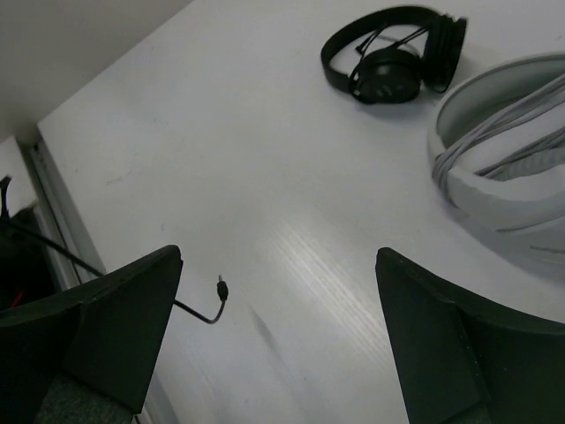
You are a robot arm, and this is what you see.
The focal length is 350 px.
> What's the camera's distance to the spot at 119,189?
[A] 18 inches
[B] 74 inches
[C] 147 inches
[D] 37 inches
A
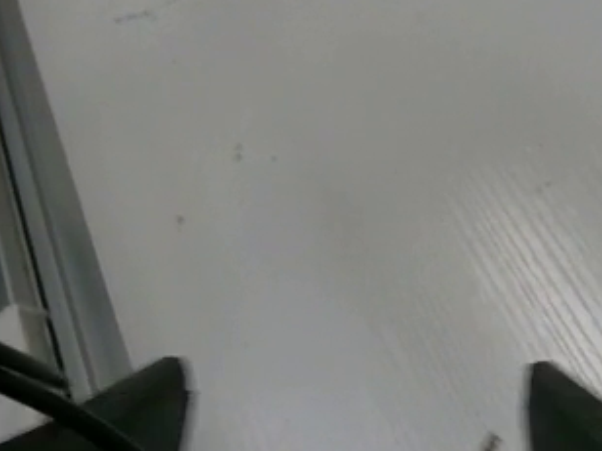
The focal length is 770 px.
> What's the camera's distance to the spot at 198,163?
[A] 45 inches
[B] 26 inches
[C] 14 inches
C
